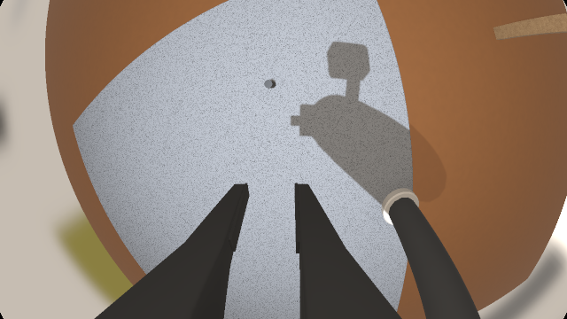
Measured from the camera, the farther of the spot at (468, 135) and the spot at (103, 74) is the spot at (103, 74).
For the spot at (177, 106) versus the spot at (211, 26), the deeper object is the spot at (177, 106).
Looking through the camera, the spot at (442, 135) is about one hundred thirteen centimetres away.
The scene depth at the spot at (203, 119) is forty-one centimetres.
From the look of it, the spot at (135, 32) is one hundred twenty-two centimetres from the camera.
The 3D distance between the spot at (203, 119) and the spot at (177, 106) comes to eight centimetres.
A string stretched from the spot at (103, 74) to the spot at (135, 32) would measure sixty-nine centimetres.
